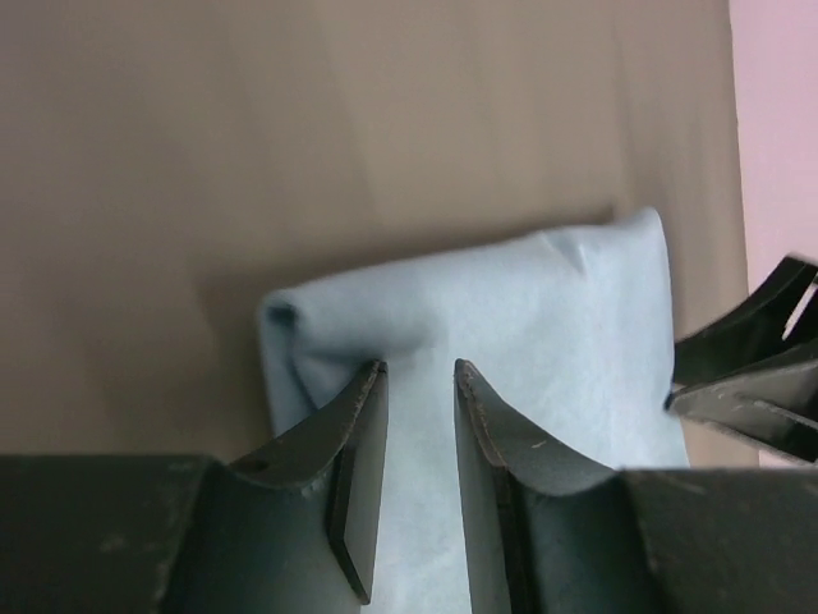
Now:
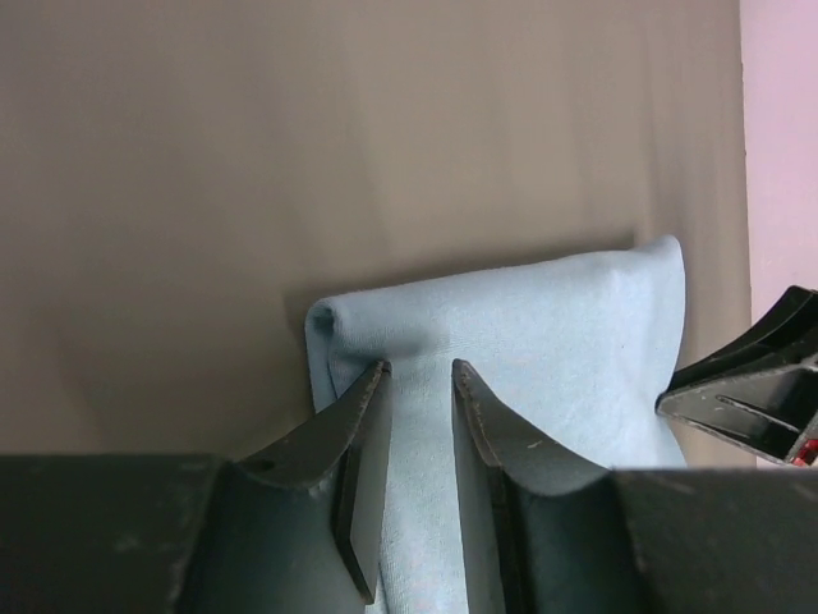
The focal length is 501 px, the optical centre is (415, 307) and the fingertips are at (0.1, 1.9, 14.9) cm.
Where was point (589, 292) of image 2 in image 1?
[562, 272]
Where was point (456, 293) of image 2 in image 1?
[423, 279]
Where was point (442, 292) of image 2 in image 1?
[408, 278]
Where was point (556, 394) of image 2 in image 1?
[528, 377]
